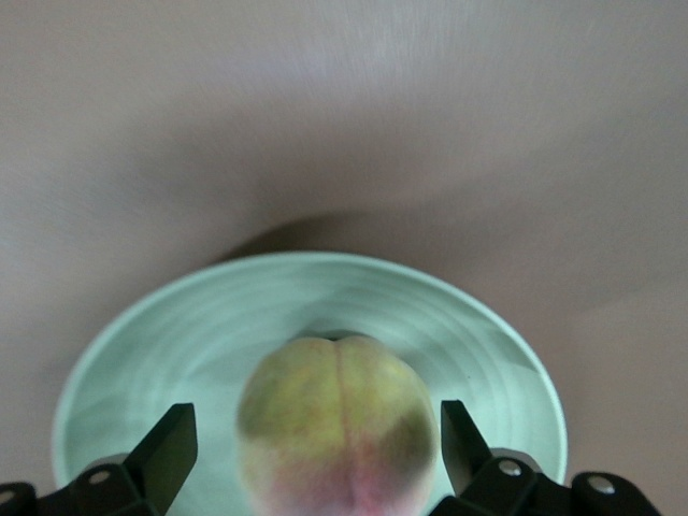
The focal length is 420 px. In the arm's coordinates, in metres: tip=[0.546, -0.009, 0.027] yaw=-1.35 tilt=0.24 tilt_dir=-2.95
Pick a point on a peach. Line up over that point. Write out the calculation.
Peach: pixel (335, 425)
Where the gripper would land: (319, 411)
Offset right in the picture ≈ 0.006 m
Offset up in the picture ≈ 0.010 m (as if seen from straight overhead; perspective puts the point's pixel below the landing spot)
Picture right, in the arm's axes = (cos(yaw), sin(yaw)) = (cos(-1.35), sin(-1.35)) = (0.219, -0.976)
Picture up, in the arm's axes = (-sin(yaw), cos(yaw)) = (0.976, 0.219)
Move = offset right × picture right + offset up × picture up = 0.006 × (0.219, -0.976) + 0.010 × (0.976, 0.219) = (0.011, -0.004) m
Goal = tip + move = (0.546, -0.009) + (0.011, -0.004) = (0.557, -0.013) m
Distance to move = √(0.011² + (-0.004)²) = 0.012 m
Lined up already (within 0.02 m)? 0.012 < 0.02, so yes
